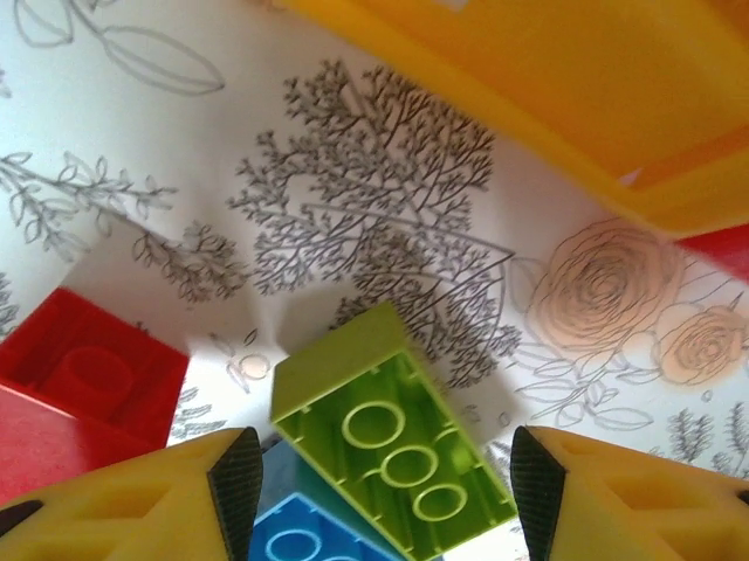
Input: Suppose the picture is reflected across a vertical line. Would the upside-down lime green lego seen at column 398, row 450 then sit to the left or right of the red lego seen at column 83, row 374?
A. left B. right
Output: A.
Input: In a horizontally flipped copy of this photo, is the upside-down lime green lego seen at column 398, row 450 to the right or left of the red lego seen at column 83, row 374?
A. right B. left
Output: B.
